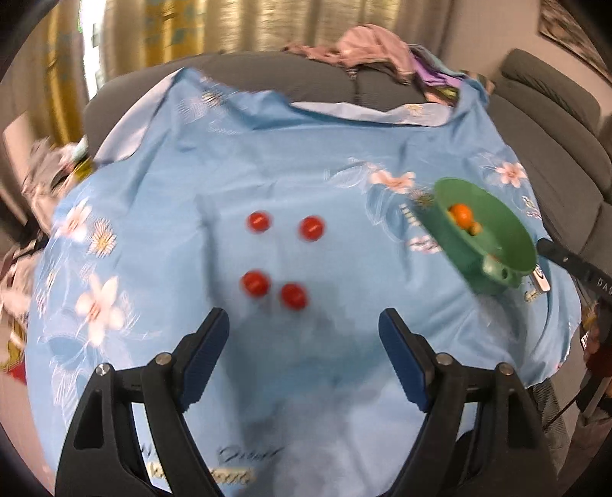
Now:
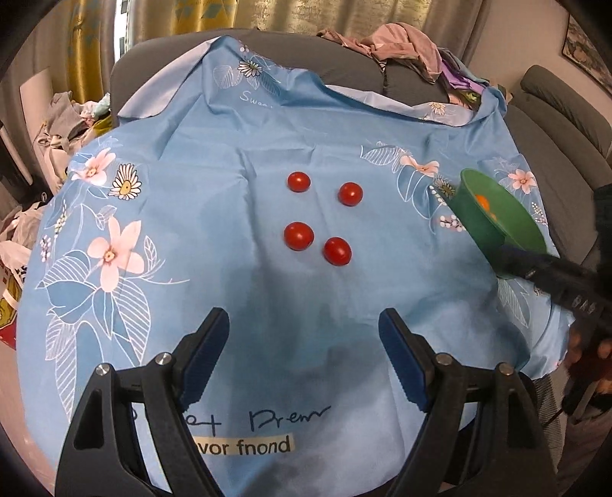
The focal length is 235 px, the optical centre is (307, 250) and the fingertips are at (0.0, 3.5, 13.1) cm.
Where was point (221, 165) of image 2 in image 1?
[182, 214]
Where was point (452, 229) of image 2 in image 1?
[425, 251]
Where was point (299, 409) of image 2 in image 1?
[259, 447]
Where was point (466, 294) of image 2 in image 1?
[442, 321]
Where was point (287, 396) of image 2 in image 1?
[249, 435]
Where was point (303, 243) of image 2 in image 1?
[262, 290]
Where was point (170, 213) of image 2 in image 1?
[141, 267]
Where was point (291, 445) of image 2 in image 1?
[253, 477]
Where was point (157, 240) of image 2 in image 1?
[132, 295]
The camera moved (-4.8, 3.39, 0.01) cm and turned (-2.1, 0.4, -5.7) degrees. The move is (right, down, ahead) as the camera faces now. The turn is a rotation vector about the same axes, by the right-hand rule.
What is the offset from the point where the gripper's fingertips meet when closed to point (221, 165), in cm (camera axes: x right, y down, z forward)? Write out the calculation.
In image 1: (182, 214)
Lens distortion: too large to triangulate
Estimated depth ≈ 25.9 cm
Right of the camera ≈ -10.4 cm
Down from the camera ≈ -10.3 cm
From the fingertips = (right, down, depth) - fingertips = (-10.4, -10.3, 25.9) - (0.0, 3.5, 13.1) = (-10.4, -13.8, 12.8) cm
Is that point where the fingertips would close? no
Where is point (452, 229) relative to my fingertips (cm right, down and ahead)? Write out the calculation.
In image 1: (425, 251)
Lens distortion: too large to triangulate
Estimated depth ≈ 27.5 cm
Right of the camera ≈ 19.7 cm
Down from the camera ≈ -2.8 cm
From the fingertips = (right, down, depth) - fingertips = (19.7, -2.8, 27.5) - (0.0, 3.5, 13.1) = (19.7, -6.3, 14.4) cm
Is that point where the fingertips would close? no
